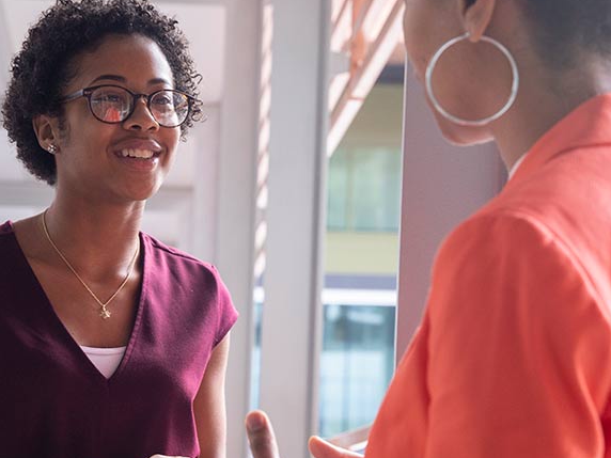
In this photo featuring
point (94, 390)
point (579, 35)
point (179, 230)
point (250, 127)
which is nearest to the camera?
point (579, 35)

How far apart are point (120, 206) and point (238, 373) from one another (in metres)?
1.90

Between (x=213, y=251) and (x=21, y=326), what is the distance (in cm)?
249

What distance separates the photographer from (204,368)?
1.71 m

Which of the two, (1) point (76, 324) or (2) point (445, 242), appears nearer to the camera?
(2) point (445, 242)

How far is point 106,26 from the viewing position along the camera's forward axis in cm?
173

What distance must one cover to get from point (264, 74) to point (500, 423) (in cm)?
300

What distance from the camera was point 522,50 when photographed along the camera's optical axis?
86 centimetres

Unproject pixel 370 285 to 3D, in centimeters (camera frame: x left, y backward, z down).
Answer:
(-58, -932, 51)

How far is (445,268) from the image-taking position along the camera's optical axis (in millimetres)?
757

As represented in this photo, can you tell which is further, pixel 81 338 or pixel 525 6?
pixel 81 338

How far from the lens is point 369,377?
8478 mm

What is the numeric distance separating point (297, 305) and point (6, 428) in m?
1.28

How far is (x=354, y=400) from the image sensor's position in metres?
8.44

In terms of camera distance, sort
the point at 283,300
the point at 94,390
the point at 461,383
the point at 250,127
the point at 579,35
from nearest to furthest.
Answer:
the point at 461,383 < the point at 579,35 < the point at 94,390 < the point at 283,300 < the point at 250,127

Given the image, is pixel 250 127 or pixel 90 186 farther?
pixel 250 127

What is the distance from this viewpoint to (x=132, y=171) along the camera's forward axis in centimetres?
164

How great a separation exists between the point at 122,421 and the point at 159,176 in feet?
1.33

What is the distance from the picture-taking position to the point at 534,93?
0.87 meters

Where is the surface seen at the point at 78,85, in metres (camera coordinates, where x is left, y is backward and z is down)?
(0.38, -1.69, -0.24)

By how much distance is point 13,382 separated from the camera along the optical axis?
1479 mm

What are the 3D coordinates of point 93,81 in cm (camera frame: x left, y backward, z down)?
(35, -167, -24)

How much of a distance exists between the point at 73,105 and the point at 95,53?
0.09 meters
